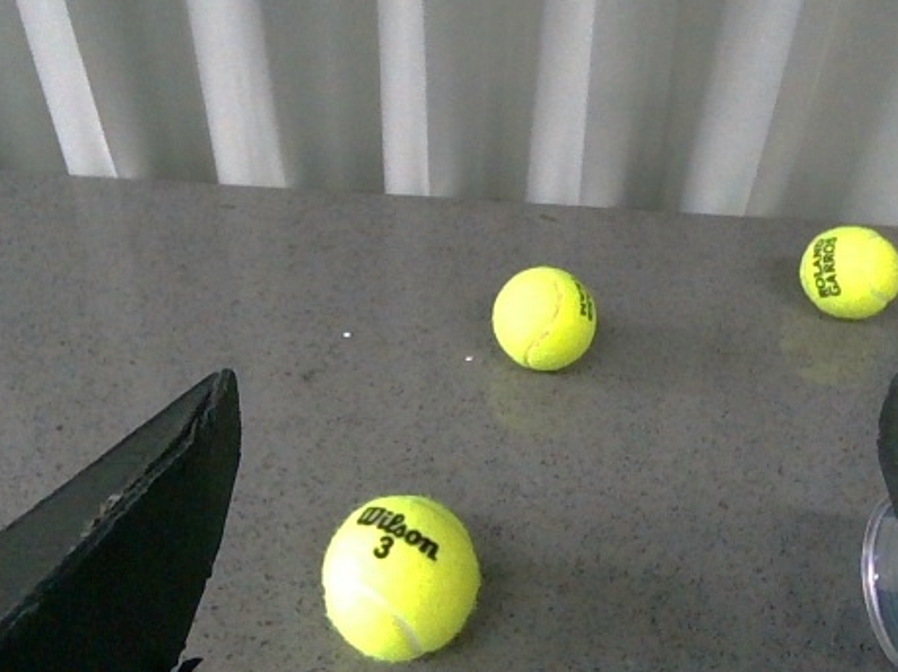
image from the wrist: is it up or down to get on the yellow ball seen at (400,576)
down

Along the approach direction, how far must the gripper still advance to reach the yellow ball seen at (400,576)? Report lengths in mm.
133

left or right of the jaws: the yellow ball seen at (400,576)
left

